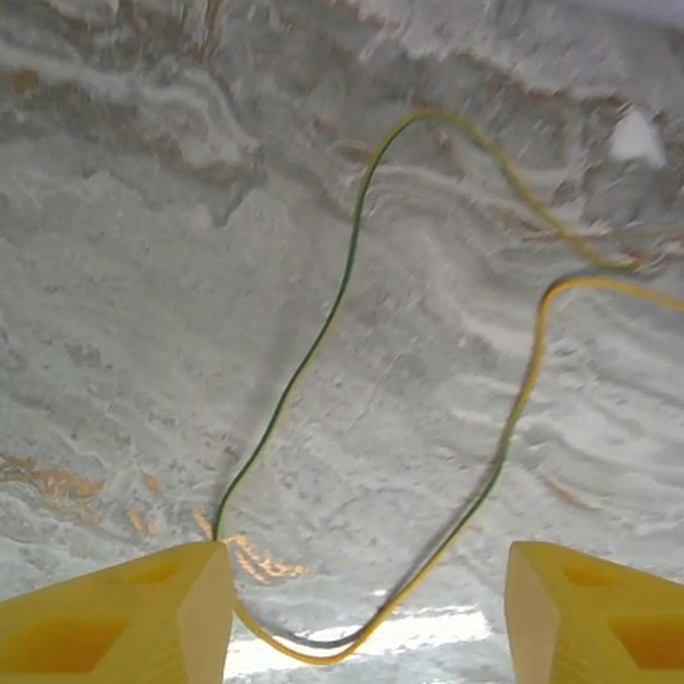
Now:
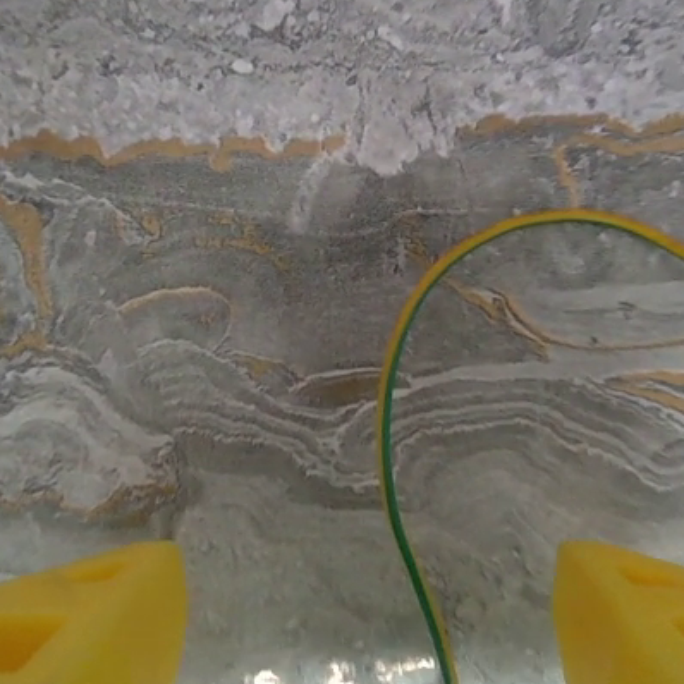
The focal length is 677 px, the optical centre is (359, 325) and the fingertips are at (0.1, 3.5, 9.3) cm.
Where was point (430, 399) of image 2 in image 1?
[401, 180]
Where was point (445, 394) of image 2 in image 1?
[410, 180]
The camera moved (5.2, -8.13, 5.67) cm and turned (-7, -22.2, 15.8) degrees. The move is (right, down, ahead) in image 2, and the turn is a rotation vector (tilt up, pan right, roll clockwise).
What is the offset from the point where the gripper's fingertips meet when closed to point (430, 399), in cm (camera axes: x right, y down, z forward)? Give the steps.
Same point in image 1: (401, 180)
Lens distortion: small
With the camera's turn undone = (401, 180) rotated by (7, 22.2, -15.8) degrees = (627, 26)
Shift in y = 26 - 399 = -373 px
Pixels from centre = 26 - 325 = -299 px
Depth = (focal length · move down - pixels from centre · move ahead) / shift = (677 · (-8.13) - (-299) · 5.67) / (-373) = (-5504.01 - (-1695.33)) / (-373) = -3808.68 / (-373) = 10.2 cm
Right of the camera = (x - centre x) · depth / focal length = (430 - 359) · 10.2 / 677 = 1.1 cm
Down from the camera = (y - centre y) · depth / focal length = (399 - 325) · 10.2 / 677 = 1.1 cm
From the fingertips = (right, down, depth) - fingertips = (1.1, 1.1, 10.2) - (0.1, 3.5, 9.3) = (1.0, -2.4, 0.9) cm
If I closed now, would that point be between the fingertips? no
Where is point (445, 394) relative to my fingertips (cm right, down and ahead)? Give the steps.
Same point in image 1: (410, 180)
Lens distortion: small
With the camera's turn undone = (410, 180) rotated by (7, 22.2, -15.8) degrees = (638, 22)
Shift in y = 22 - 394 = -372 px
Pixels from centre = 22 - 325 = -303 px
Depth = (focal length · move down - pixels from centre · move ahead) / shift = (677 · (-8.13) - (-303) · 5.67) / (-372) = (-5504.01 - (-1718.01)) / (-372) = -3786 / (-372) = 10.2 cm
Right of the camera = (x - centre x) · depth / focal length = (445 - 359) · 10.2 / 677 = 1.3 cm
Down from the camera = (y - centre y) · depth / focal length = (394 - 325) · 10.2 / 677 = 1.0 cm
From the fingertips = (right, down, depth) - fingertips = (1.3, 1.0, 10.2) - (0.1, 3.5, 9.3) = (1.2, -2.5, 0.9) cm
If I closed now, would that point be between the fingertips? no
